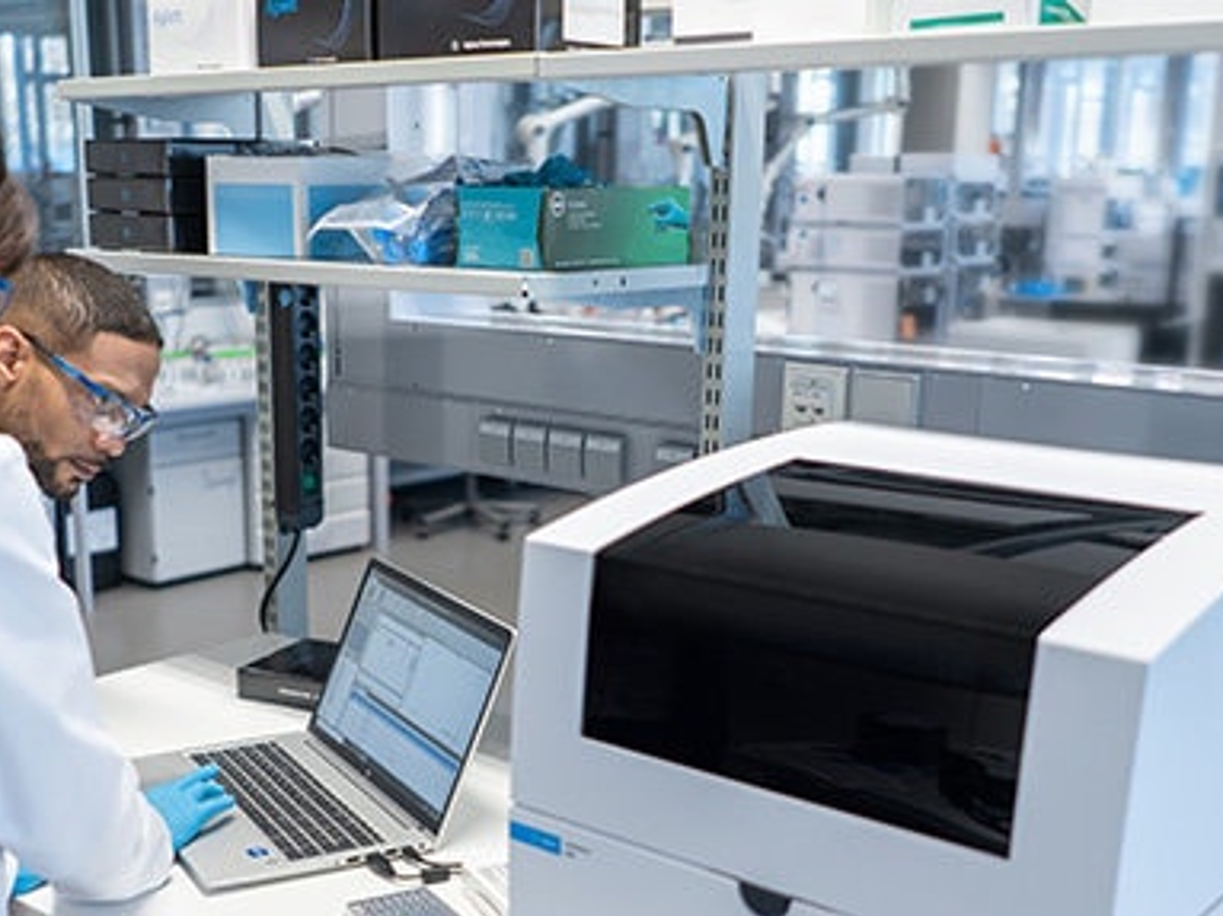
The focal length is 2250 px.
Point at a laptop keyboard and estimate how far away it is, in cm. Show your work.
Pixel: (288, 802)
Edges: (205, 751), (356, 847)
Apparent size = sqrt((356 - 205)^2 + (847 - 751)^2) = 179 px
Real size ≈ 19.9 cm
Depth = focal length * real size / apparent size = 2250 * 19.9 / 179 = 250.1 cm
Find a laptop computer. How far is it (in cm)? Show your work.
Pixel: (359, 742)
Edges: (212, 888), (486, 614)
Apparent size = sqrt((486 - 212)^2 + (888 - 614)^2) = 387 px
Real size ≈ 43.3 cm
Depth = focal length * real size / apparent size = 2250 * 43.3 / 387 = 251.7 cm
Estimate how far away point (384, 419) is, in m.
3.230
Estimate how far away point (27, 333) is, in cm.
261.9
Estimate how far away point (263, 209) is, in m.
2.710
